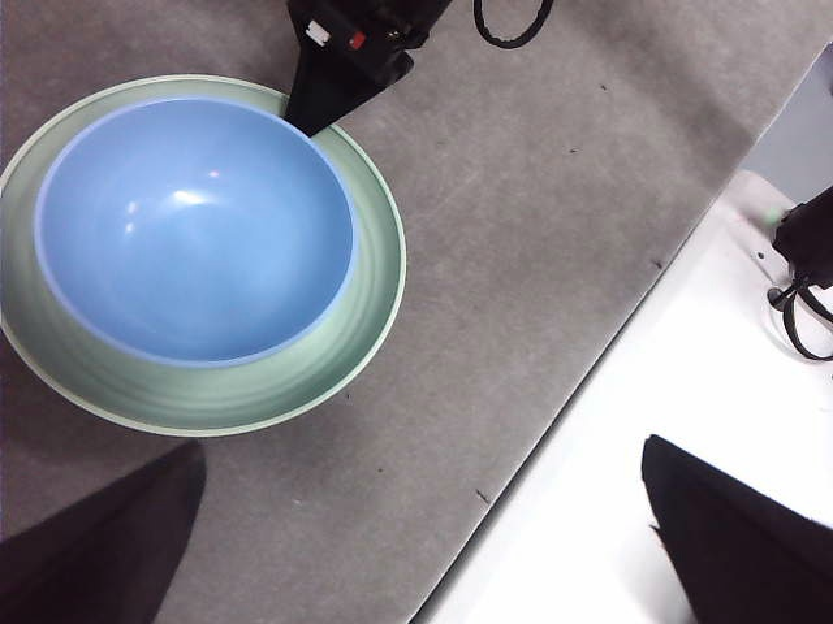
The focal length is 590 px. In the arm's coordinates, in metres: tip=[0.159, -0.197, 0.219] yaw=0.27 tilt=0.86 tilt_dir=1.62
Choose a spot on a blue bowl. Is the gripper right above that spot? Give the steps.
Blue bowl: pixel (195, 224)
Where the gripper would land: (332, 548)
Offset right in the image ≈ -0.089 m
Offset up in the image ≈ 0.164 m
Image right, in the arm's axes = (cos(yaw), sin(yaw)) = (cos(0.27), sin(0.27)) = (0.964, 0.267)
Image up, in the arm's axes = (-sin(yaw), cos(yaw)) = (-0.267, 0.964)
Move = offset right × image right + offset up × image up = -0.089 × (0.964, 0.267) + 0.164 × (-0.267, 0.964) = (-0.130, 0.134) m
Target = tip + move = (0.159, -0.197) + (-0.130, 0.134) = (0.029, -0.063) m
Length of the move = √((-0.130)² + 0.134²) = 0.187 m
Lined up (within 0.02 m)? 0.187 ≥ 0.02, so no
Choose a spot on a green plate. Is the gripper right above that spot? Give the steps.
Green plate: pixel (143, 395)
Where the gripper would land: (332, 548)
Offset right in the image ≈ -0.098 m
Offset up in the image ≈ 0.066 m
Image right, in the arm's axes = (cos(yaw), sin(yaw)) = (cos(0.27), sin(0.27)) = (0.964, 0.267)
Image up, in the arm's axes = (-sin(yaw), cos(yaw)) = (-0.267, 0.964)
Move = offset right × image right + offset up × image up = -0.098 × (0.964, 0.267) + 0.066 × (-0.267, 0.964) = (-0.112, 0.037) m
Target = tip + move = (0.159, -0.197) + (-0.112, 0.037) = (0.047, -0.160) m
Length of the move = √((-0.112)² + 0.037²) = 0.118 m
Lined up (within 0.02 m)? 0.118 ≥ 0.02, so no
